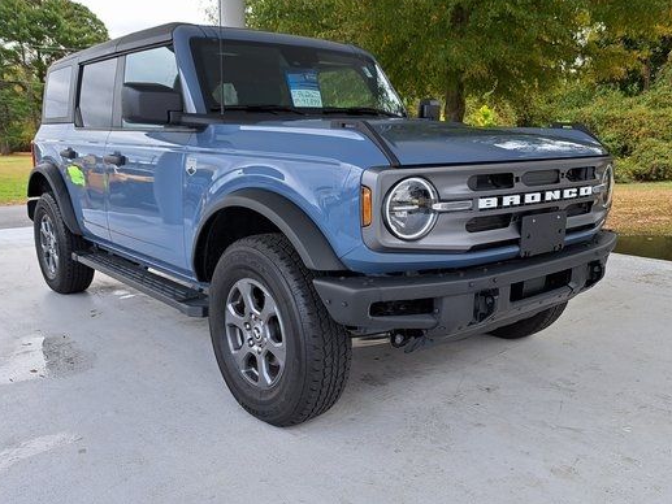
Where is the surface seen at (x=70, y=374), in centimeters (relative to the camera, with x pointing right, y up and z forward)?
(-145, -67, 315)

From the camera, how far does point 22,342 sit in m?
3.67

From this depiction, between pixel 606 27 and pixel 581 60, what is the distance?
0.74m

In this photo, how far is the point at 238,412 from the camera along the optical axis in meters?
2.70

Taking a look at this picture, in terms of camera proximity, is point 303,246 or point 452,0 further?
point 452,0

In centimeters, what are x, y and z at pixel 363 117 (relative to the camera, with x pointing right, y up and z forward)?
(16, 80, 345)

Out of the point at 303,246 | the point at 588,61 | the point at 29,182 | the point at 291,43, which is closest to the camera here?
the point at 303,246

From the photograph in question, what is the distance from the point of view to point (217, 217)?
278 centimetres

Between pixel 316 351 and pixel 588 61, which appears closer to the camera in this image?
pixel 316 351

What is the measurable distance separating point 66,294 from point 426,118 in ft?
10.6

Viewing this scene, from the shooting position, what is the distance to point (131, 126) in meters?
3.45

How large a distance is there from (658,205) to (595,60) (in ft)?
14.7

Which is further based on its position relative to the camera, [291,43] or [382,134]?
[291,43]

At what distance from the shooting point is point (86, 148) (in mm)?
3968

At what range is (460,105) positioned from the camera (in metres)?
7.65

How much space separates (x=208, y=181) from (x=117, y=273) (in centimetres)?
130

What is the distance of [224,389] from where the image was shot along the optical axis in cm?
296

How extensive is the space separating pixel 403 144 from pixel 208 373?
1.74 meters

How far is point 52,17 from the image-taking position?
38.4 metres

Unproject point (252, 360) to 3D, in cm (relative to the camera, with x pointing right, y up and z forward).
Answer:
(-39, -51, 269)

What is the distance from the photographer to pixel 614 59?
7339mm

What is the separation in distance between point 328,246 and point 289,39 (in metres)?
1.84

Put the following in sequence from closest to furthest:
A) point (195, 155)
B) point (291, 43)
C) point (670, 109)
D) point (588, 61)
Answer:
point (195, 155)
point (291, 43)
point (588, 61)
point (670, 109)
